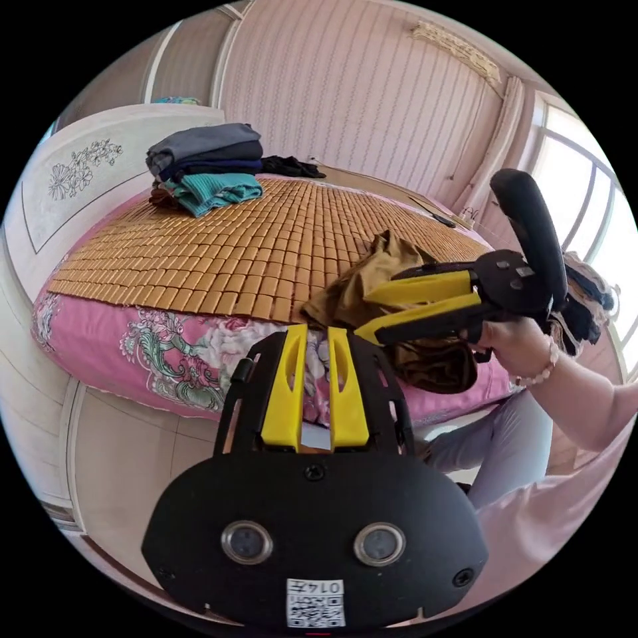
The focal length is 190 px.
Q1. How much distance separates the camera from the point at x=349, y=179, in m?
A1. From the viewpoint of this photo, the point at x=349, y=179 is 1.129 meters away.

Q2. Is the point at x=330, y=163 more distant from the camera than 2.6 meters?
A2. No

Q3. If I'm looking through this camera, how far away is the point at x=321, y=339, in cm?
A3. In this image, the depth of the point at x=321, y=339 is roughly 24.0 centimeters.

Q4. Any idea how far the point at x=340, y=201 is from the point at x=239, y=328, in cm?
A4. The distance separating the point at x=340, y=201 and the point at x=239, y=328 is roughly 68.6 centimeters.

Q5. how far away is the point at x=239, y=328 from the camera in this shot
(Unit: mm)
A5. The range from the camera to the point at x=239, y=328 is 223 millimeters.

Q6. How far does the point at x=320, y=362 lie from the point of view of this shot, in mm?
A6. Relative to the camera, the point at x=320, y=362 sits at a depth of 223 millimeters.

